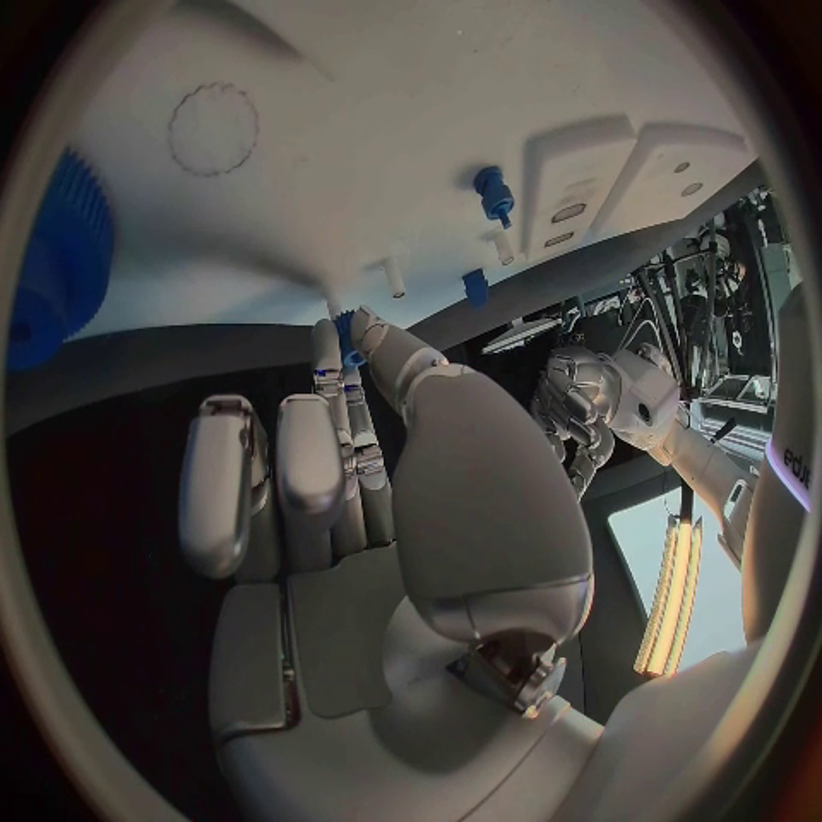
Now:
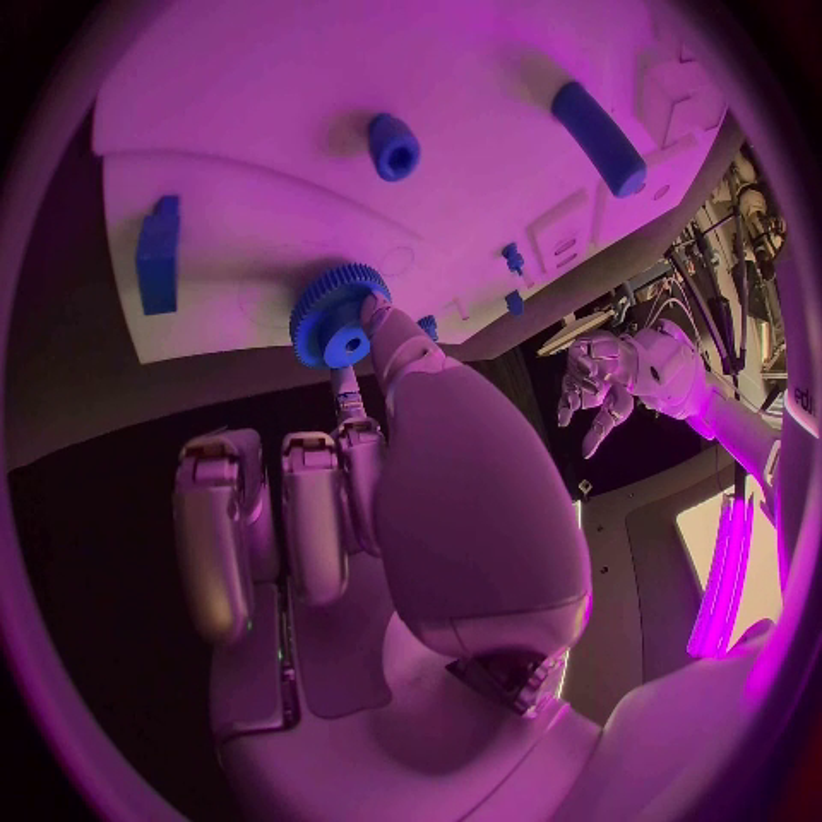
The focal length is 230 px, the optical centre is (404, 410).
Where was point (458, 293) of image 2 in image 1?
[390, 248]
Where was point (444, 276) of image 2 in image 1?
[360, 200]
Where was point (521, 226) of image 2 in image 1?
[522, 134]
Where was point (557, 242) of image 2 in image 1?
[563, 197]
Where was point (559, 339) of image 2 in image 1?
[505, 340]
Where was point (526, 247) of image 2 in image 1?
[516, 189]
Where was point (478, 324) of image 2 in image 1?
[422, 309]
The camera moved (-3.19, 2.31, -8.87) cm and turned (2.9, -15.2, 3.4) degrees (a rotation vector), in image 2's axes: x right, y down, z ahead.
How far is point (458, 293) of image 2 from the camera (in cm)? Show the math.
Same point in image 1: (390, 248)
Lens distortion: too large to triangulate
Estimated depth ≈ 20.8 cm
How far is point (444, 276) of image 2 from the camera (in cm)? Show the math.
Same point in image 1: (360, 200)
Lens distortion: too large to triangulate
Estimated depth ≈ 17.1 cm
